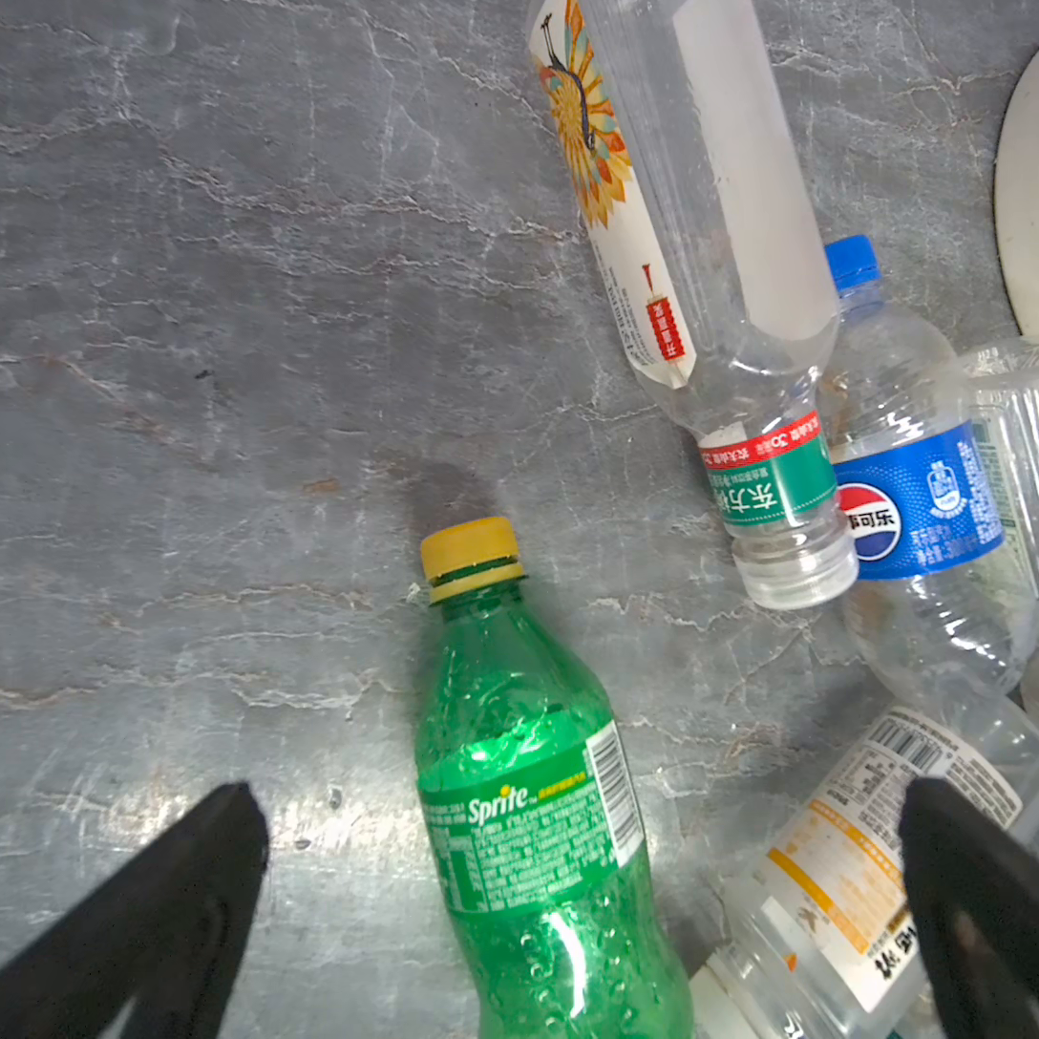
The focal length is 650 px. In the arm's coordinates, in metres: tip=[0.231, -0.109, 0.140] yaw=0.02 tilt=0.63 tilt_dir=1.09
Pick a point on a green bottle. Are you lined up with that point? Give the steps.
Green bottle: at (520, 758)
Where the gripper would land if lowered straight down: (444, 672)
Gap right in the image ≈ 0.017 m
Gap up in the image ≈ -0.017 m
Image right, in the arm's axes = (cos(yaw), sin(yaw)) = (cos(0.02), sin(0.02)) = (1.000, 0.020)
Image up, in the arm's axes = (-sin(yaw), cos(yaw)) = (-0.020, 1.000)
Move = gap right · image right + gap up · image up = 0.017 · (1.000, 0.020) + (-0.017) · (-0.020, 1.000) = (0.017, -0.017) m
Target = tip + move = (0.231, -0.109) + (0.017, -0.017) = (0.248, -0.126) m
Distance to move = √(0.017² + (-0.017)²) = 0.024 m
Lined up (within 0.02 m)? 0.024 ≥ 0.02, so no
